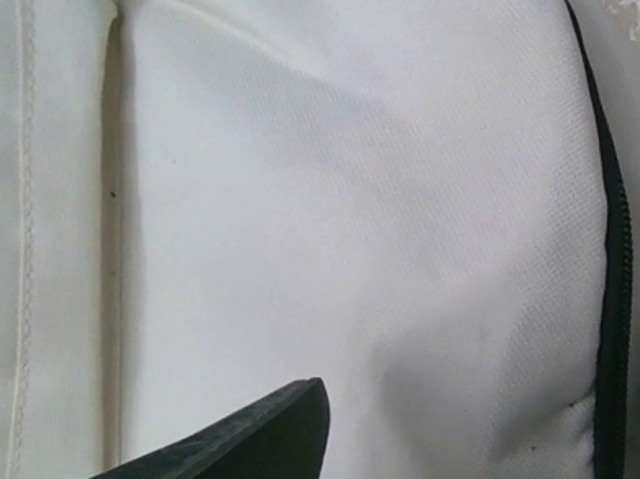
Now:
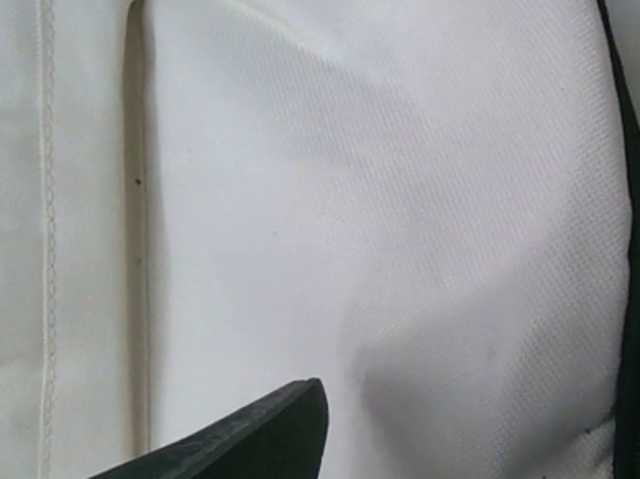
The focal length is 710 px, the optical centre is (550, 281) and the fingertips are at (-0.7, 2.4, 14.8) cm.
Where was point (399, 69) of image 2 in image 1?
[386, 84]
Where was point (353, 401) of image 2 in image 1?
[344, 388]
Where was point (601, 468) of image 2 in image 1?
[583, 439]
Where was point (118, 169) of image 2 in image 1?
[96, 182]
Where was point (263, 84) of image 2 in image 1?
[248, 98]
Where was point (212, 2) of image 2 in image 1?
[195, 22]
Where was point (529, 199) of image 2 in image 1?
[513, 196]
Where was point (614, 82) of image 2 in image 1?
[589, 93]
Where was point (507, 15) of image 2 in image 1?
[489, 35]
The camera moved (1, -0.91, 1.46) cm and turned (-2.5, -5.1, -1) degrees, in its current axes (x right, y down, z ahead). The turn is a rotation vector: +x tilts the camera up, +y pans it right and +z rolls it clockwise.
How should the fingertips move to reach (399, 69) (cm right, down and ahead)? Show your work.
Match in image 1: (386, 84)
Lens distortion: small
With the camera's turn undone = (386, 84) rotated by (2.5, 5.1, 1) degrees = (453, 51)
Parallax in x = 453 - 399 = 54 px
Pixels from centre = 453 - 550 = -97 px
Depth = (focal length * move right - pixels from centre * move ahead) / parallax = (710 * 1 - (-97) * 1.46) / 54 = (710 - (-141.62)) / 54 = 851.62 / 54 = 15.8 cm
Right of the camera = (x - centre x) * depth / focal length = (399 - 550) * 15.8 / 710 = -3.4 cm
Down from the camera = (y - centre y) * depth / focal length = (69 - 281) * 15.8 / 710 = -4.7 cm
Offset = (right, down, depth) - fingertips = (-3.4, -4.7, 15.8) - (-0.7, 2.4, 14.8) = (-2.7, -7.1, 1.0) cm
Between the fingers? no
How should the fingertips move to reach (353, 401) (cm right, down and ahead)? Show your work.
Match in image 1: (344, 388)
Lens distortion: small
With the camera's turn undone = (344, 388) rotated by (2.5, 5.1, 1) degrees = (410, 352)
Parallax in x = 410 - 353 = 57 px
Pixels from centre = 410 - 550 = -140 px
Depth = (focal length * move right - pixels from centre * move ahead) / parallax = (710 * 1 - (-140) * 1.46) / 57 = (710 - (-204.4)) / 57 = 914.4 / 57 = 16.0 cm
Right of the camera = (x - centre x) * depth / focal length = (353 - 550) * 16.0 / 710 = -4.4 cm
Down from the camera = (y - centre y) * depth / focal length = (401 - 281) * 16.0 / 710 = 2.7 cm
Offset = (right, down, depth) - fingertips = (-4.4, 2.7, 16.0) - (-0.7, 2.4, 14.8) = (-3.7, 0.3, 1.2) cm
Between the fingers? maybe
